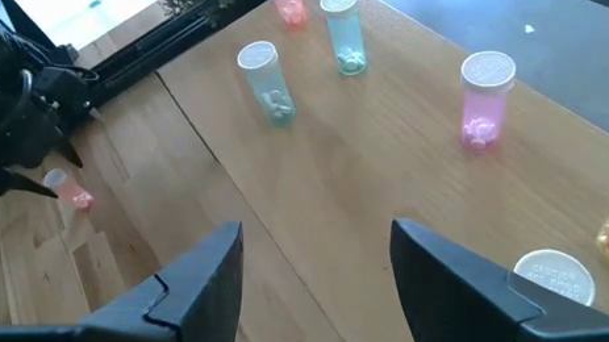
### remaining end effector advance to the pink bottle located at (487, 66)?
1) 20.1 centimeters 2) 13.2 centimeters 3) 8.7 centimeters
2

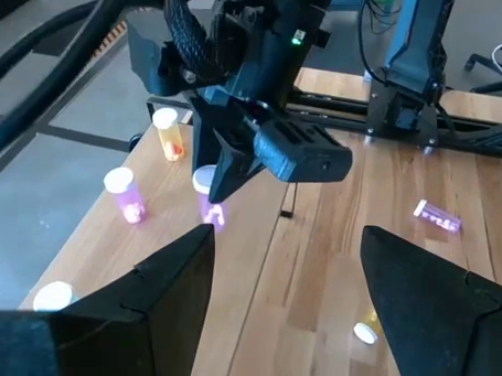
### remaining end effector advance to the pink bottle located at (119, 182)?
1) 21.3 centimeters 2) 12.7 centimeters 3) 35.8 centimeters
1

